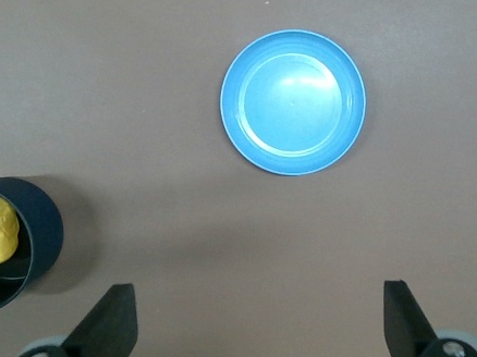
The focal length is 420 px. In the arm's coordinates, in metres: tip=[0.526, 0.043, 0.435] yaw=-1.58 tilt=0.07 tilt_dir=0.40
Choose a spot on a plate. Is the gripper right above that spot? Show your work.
Plate: pixel (293, 90)
Spot straight below the gripper: (285, 161)
Offset right in the image: about 0.012 m
Offset up in the image: about 0.098 m
Image right, in the arm's axes = (cos(yaw), sin(yaw)) = (cos(-1.58), sin(-1.58)) = (-0.009, -1.000)
Image up, in the arm's axes = (-sin(yaw), cos(yaw)) = (1.000, -0.009)
Move = offset right * image right + offset up * image up = 0.012 * (-0.009, -1.000) + 0.098 * (1.000, -0.009) = (0.098, -0.013) m
Goal = tip + move = (0.526, 0.043) + (0.098, -0.013) = (0.624, 0.030) m
Distance to move = sqrt(0.098^2 + (-0.013)^2) = 0.099 m
Lined up (within 0.02 m)? 0.099 >= 0.02, so no
